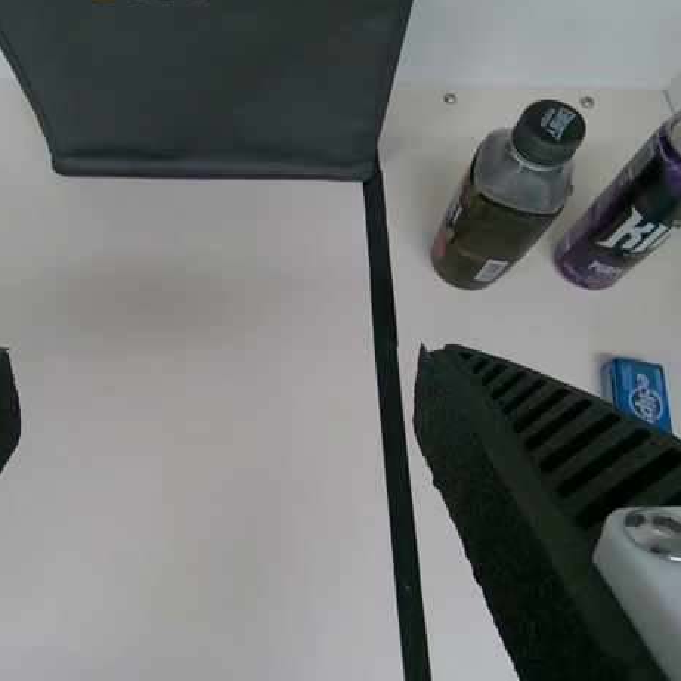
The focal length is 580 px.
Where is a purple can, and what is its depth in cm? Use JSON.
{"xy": [678, 172], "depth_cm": 37.3}
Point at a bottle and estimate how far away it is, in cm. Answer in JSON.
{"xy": [514, 189], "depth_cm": 38.3}
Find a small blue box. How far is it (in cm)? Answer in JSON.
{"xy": [632, 384], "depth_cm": 43.9}
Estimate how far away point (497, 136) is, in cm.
39.5
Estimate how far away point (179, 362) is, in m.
0.466
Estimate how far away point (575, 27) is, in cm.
53.4
